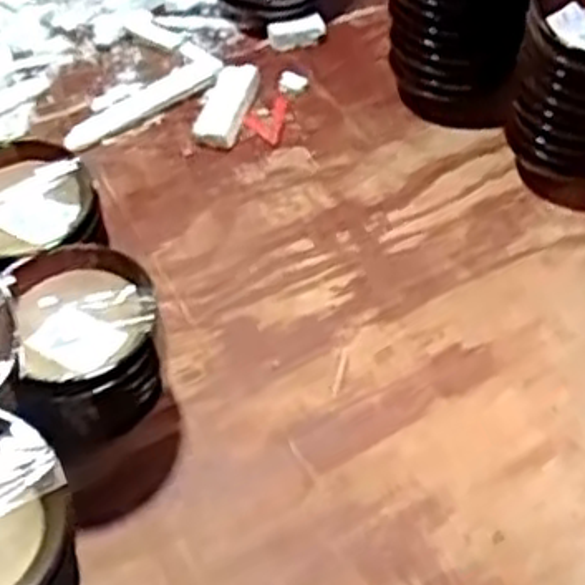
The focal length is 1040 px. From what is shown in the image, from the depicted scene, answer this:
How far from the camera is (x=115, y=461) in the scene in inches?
34.29

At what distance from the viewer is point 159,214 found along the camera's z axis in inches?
42.67

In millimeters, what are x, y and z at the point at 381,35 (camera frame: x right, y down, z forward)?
(112, -321, 1295)

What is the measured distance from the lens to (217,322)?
97.5cm

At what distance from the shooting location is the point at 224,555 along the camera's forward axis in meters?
0.815

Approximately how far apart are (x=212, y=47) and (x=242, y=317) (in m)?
0.456

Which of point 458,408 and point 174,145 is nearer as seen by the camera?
point 458,408

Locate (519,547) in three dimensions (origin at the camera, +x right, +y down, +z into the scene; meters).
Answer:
(0.177, 0.199, 0.815)

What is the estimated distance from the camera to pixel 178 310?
985 mm

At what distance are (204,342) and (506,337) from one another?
277mm

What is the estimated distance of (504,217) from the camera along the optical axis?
3.498ft

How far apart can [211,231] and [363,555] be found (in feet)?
1.239

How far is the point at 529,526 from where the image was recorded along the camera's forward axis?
2.715ft

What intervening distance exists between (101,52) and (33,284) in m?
0.532

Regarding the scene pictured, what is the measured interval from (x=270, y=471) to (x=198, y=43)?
0.630 meters

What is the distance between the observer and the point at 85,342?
0.821 metres

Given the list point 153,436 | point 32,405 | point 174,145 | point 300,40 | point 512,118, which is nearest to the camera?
point 32,405

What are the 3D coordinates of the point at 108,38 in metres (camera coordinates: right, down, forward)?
(-0.232, -0.320, 1.303)

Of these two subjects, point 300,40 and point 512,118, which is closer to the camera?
point 512,118

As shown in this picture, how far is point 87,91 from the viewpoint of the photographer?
1.227 meters

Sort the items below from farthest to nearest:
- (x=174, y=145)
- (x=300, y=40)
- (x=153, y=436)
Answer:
(x=300, y=40) → (x=174, y=145) → (x=153, y=436)

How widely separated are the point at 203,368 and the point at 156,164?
291mm

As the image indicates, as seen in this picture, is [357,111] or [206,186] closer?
[206,186]
